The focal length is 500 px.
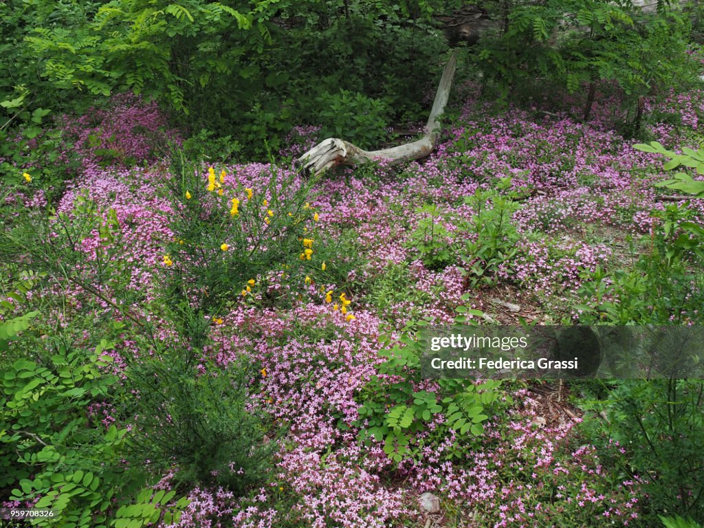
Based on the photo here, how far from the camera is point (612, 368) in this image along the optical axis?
298cm

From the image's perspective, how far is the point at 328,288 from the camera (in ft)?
15.9

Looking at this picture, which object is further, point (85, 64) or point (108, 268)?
point (85, 64)

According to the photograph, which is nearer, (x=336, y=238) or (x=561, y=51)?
(x=336, y=238)

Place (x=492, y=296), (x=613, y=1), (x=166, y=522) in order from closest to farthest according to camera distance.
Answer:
(x=166, y=522)
(x=492, y=296)
(x=613, y=1)

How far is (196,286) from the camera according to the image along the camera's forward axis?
12.6ft

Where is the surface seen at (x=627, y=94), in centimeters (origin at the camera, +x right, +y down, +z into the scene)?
(414, -255, 754)

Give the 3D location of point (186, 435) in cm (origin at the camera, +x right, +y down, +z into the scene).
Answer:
(-95, 99, 290)

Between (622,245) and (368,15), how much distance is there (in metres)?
5.26

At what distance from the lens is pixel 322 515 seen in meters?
2.92

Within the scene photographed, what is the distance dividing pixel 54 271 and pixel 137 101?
592cm

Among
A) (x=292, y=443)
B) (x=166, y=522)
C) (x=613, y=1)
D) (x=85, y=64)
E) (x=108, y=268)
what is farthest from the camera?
(x=613, y=1)

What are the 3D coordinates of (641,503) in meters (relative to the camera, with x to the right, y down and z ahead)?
(1.63, 1.35, 2.83)

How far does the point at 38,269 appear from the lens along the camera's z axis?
3.68m

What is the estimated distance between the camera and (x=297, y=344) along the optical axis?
3988mm

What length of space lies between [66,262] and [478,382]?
10.4 feet

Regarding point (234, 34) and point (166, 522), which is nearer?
point (166, 522)

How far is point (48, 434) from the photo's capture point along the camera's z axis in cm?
307

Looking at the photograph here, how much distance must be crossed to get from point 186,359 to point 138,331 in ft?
2.73

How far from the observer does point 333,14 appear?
874cm

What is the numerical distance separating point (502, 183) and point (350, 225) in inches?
70.0

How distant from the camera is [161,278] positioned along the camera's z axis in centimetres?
455

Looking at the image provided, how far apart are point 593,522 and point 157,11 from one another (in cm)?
638
